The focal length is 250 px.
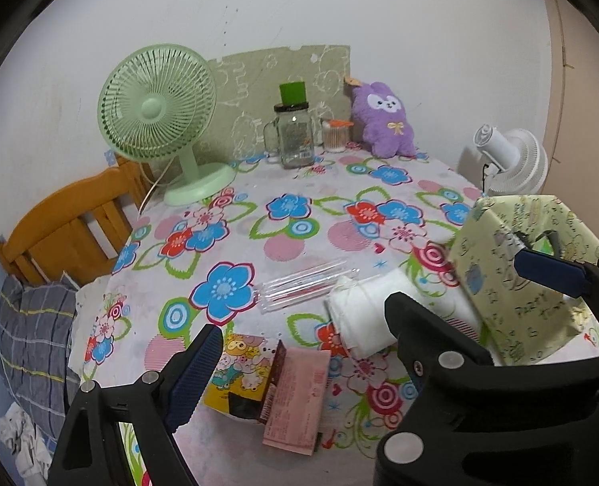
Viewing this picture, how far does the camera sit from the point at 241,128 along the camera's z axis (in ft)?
1.847

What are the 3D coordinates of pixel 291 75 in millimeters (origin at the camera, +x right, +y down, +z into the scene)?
(-23, -412, 503)

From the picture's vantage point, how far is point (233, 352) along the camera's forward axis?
18.5cm

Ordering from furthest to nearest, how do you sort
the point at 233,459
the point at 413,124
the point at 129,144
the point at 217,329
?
the point at 413,124, the point at 129,144, the point at 233,459, the point at 217,329

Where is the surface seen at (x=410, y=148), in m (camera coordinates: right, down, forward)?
(0.263, -0.231, 0.519)

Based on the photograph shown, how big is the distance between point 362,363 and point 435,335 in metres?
0.146

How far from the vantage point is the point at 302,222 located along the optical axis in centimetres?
35.7

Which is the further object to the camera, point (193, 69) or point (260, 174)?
point (260, 174)

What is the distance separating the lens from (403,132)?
50.1 cm

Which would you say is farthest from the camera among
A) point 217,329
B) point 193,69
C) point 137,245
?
point 137,245

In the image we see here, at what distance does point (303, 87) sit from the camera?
0.423m

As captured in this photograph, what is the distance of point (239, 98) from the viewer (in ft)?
1.683

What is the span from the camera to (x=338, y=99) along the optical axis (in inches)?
22.14

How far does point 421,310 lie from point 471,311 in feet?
0.645

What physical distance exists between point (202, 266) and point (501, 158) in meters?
0.851

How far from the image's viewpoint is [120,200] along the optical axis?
1.856ft

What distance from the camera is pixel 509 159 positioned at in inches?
21.01

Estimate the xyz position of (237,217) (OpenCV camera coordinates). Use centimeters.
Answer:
(-10.0, -4.3, 39.0)

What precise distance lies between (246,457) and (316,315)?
0.150 meters

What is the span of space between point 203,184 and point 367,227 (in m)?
0.330

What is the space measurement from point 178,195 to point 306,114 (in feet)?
1.009

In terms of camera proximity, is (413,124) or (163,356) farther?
(413,124)

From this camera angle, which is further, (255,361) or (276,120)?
(276,120)
